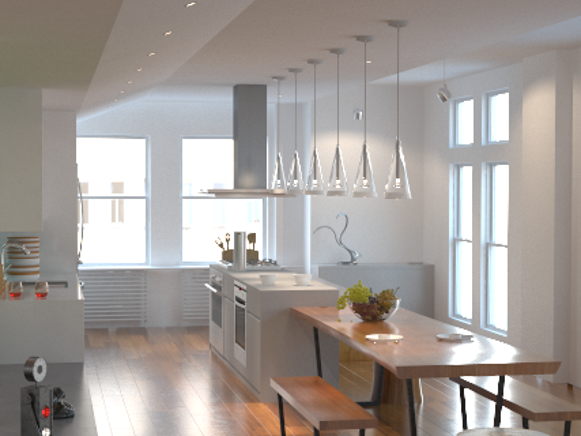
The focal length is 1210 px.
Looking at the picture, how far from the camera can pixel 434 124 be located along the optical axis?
13.2 metres

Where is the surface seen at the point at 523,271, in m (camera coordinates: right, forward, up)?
(2.01, 10.42, -0.47)

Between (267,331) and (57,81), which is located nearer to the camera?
(57,81)

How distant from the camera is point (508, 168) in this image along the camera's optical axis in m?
11.1

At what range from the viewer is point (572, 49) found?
972cm

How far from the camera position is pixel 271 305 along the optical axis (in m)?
8.91

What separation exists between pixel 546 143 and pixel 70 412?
5.05 m

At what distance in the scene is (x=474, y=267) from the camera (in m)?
12.0

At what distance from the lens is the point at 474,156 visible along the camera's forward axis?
1199 cm

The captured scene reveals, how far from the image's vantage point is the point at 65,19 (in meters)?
4.80

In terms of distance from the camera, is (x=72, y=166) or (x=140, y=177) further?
(x=140, y=177)

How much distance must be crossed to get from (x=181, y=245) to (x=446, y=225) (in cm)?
305

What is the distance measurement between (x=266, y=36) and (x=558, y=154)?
11.0 ft

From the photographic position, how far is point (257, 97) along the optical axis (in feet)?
36.4

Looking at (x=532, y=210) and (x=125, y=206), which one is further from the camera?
(x=125, y=206)

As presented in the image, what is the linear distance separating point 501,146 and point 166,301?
4.43m

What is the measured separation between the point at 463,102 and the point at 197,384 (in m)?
4.57

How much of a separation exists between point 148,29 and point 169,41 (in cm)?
108

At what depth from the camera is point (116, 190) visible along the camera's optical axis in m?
13.6

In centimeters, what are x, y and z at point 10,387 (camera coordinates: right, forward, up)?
(-171, 739, -103)

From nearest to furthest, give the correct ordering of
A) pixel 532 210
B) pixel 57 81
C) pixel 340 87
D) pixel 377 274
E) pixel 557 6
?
pixel 557 6, pixel 57 81, pixel 532 210, pixel 340 87, pixel 377 274

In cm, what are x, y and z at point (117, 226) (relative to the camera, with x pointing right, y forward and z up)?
(-195, 1361, -10)

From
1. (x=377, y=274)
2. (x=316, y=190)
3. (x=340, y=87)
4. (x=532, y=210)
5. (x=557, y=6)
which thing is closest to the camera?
(x=557, y=6)
